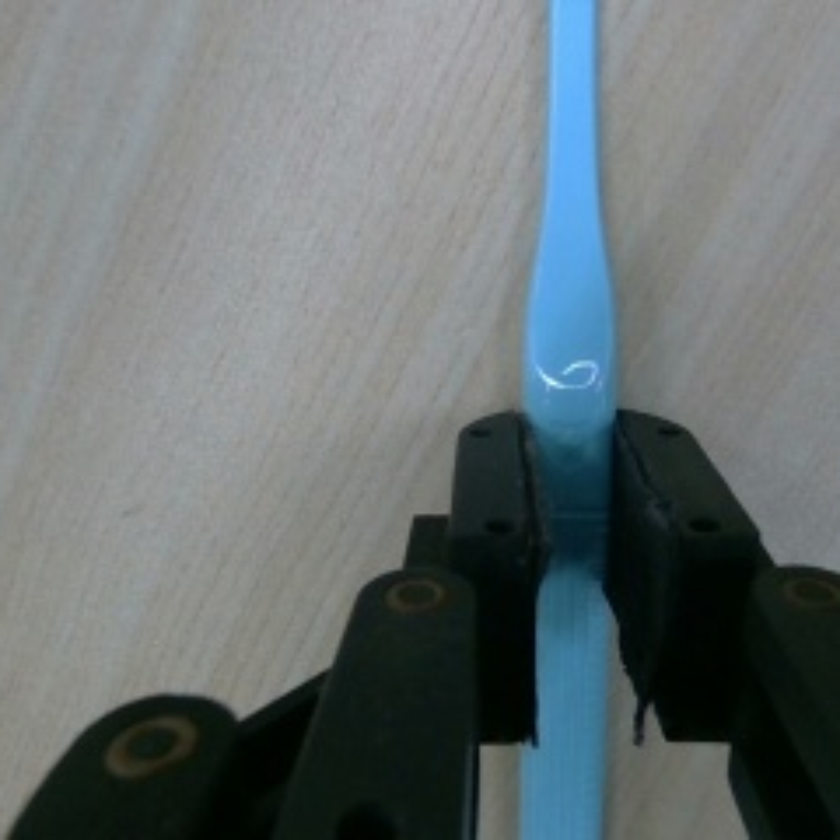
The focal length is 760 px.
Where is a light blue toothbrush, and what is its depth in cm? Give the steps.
Position in the image: (572, 334)
Edge pixels: (526, 419), (610, 420)
Size in pixels = √((610 − 526)² + (420 − 419)²) = 84 px
Physical size ≈ 1.0 cm
Distance = focal length × physical size / size in pixels = 760 × 1.0 / 84 = 9.0 cm
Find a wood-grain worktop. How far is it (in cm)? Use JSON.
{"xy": [120, 351], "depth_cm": 10.9}
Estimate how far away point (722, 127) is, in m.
0.101
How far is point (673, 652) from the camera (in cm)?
7.2
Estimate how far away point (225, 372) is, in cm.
10.9
